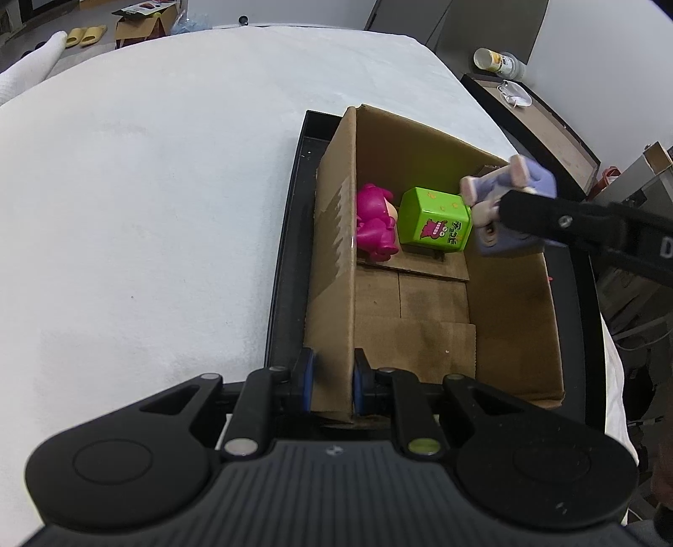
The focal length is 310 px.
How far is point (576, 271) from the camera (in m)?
0.365
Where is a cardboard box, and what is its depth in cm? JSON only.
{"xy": [421, 319], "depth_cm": 25.7}
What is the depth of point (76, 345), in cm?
17.7
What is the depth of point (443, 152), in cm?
22.9
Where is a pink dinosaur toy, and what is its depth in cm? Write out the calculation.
Position in the image: (377, 217)
Edges: (374, 185), (378, 261)
Size in the image = √((378 − 374)² + (261 − 185)²) = 76 px
Real size ≈ 6.3 cm
Depth = focal length × real size / size in the image = 310 × 6.3 / 76 = 25.7 cm
